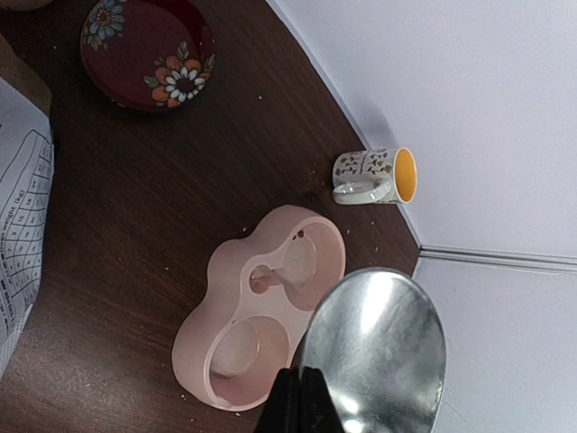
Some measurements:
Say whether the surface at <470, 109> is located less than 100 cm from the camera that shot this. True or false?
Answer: true
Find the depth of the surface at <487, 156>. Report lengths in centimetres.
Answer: approximately 48 cm
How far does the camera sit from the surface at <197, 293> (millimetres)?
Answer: approximately 339 mm
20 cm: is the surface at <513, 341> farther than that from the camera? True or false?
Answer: true
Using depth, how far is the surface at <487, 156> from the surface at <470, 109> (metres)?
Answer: approximately 0.11 m
